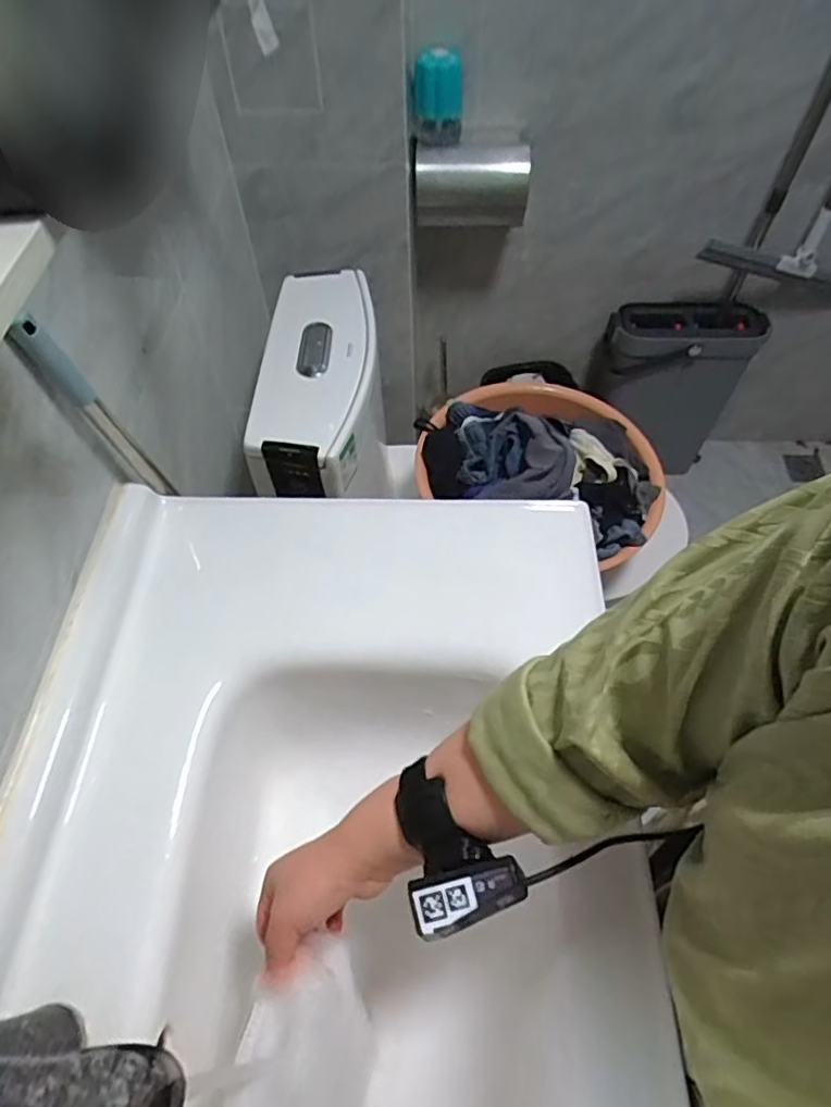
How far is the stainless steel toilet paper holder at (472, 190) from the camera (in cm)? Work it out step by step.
Edges: (414, 185), (529, 185)
Physical span ≈ 20.7 cm
Span in the image = 529 − 414 = 115 px
Focal length ≈ 620 px
Distance from the camera = focal length × physical span ÷ span in the image = 620 × 20.7 ÷ 115 = 111.6 cm
